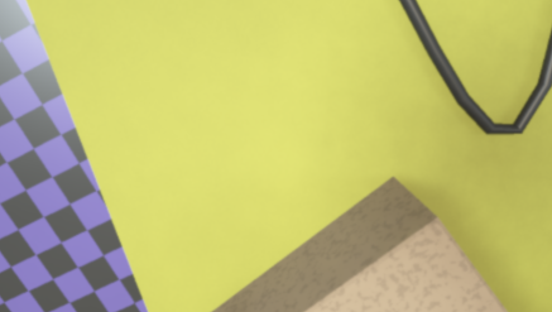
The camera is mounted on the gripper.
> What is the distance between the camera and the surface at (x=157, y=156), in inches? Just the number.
5.3
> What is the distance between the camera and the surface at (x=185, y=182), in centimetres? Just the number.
13.8
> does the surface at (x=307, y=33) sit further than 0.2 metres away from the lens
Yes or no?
no
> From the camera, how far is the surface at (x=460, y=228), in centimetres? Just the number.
14.2
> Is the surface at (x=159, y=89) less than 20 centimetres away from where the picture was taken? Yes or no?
yes
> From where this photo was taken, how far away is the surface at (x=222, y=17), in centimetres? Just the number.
12.9
